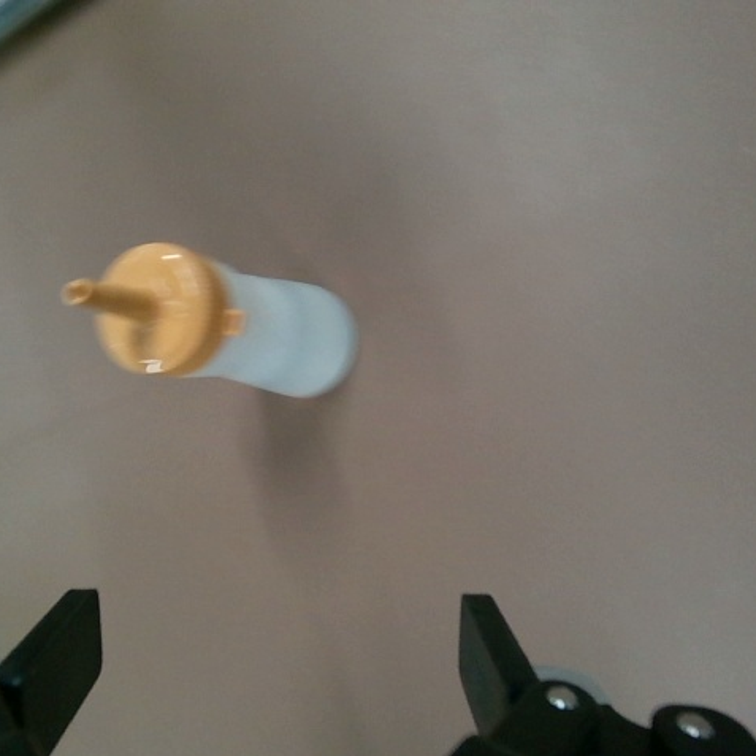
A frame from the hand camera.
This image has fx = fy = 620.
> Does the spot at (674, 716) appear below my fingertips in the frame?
yes
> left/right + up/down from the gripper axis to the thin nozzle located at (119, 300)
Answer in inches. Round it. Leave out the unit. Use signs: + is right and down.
-3, -3
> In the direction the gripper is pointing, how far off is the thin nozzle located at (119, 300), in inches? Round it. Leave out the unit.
3
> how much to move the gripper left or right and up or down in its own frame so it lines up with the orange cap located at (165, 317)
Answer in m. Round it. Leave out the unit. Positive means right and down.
-0.05, -0.08
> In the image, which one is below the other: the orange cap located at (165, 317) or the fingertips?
the fingertips
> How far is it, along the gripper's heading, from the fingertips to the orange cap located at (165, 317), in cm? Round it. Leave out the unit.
9
